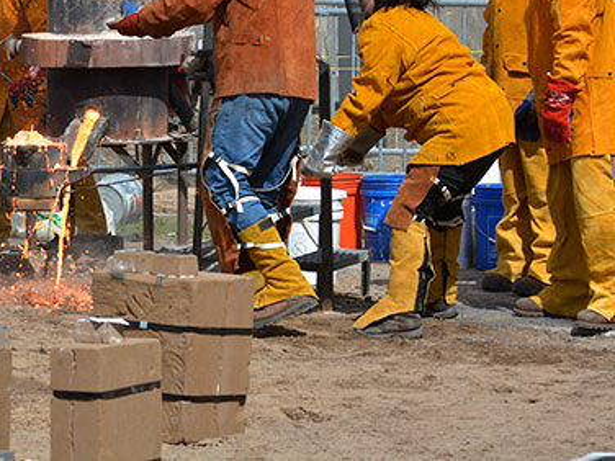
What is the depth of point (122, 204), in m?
20.260
